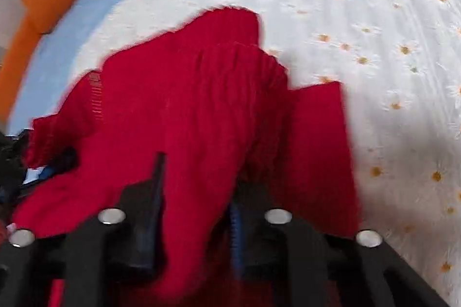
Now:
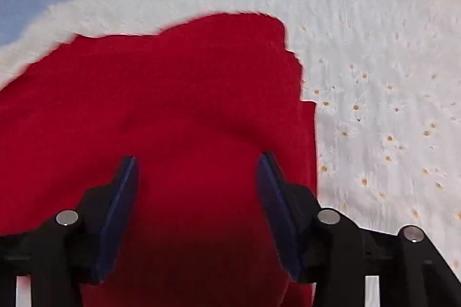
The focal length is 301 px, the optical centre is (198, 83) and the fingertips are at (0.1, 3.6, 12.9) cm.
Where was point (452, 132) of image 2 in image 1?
out of view
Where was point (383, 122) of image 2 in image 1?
[450, 61]
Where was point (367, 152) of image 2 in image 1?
[434, 126]
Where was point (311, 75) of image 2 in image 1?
[333, 22]
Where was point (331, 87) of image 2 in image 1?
[362, 30]
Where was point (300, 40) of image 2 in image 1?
out of view
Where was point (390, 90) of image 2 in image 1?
[444, 2]
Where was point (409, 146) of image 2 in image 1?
out of view
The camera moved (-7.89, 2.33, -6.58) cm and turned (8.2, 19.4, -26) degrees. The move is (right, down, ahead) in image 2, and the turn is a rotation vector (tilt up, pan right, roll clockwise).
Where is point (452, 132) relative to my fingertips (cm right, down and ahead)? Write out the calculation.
Same point in image 1: out of view, so can't triangulate
Depth by eye ≈ 18.2 cm
Right of the camera ≈ 21.5 cm
Down from the camera ≈ 4.1 cm
Offset = (right, down, depth) − fingertips = (21.5, 4.1, 18.2) − (0.1, 3.6, 12.9) = (21.4, 0.5, 5.3) cm
Between the fingers? no
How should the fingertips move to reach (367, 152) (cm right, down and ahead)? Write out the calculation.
Same point in image 1: (434, 126)
Lens distortion: significant, but it mostly cancels in the depth
Corrected for the turn = (434, 126) rotated by (-8.2, -19.4, 26) degrees = (265, 227)
Parallax in x = 265 − 367 = -102 px
Pixels from centre = 265 − 198 = 67 px
Depth = (focal length × move right − pixels from centre × move ahead) ÷ parallax = (301 × (-7.89) − 67 × (-6.58)) ÷ (-102) = (-2374.89 − (-440.86)) ÷ (-102) = -1934.03 ÷ (-102) = 19.0 cm
Right of the camera ≈ 12.4 cm
Down from the camera ≈ 5.0 cm
Offset = (right, down, depth) − fingertips = (12.4, 5.0, 19.0) − (0.1, 3.6, 12.9) = (12.3, 1.4, 6.1) cm
Between the fingers? no
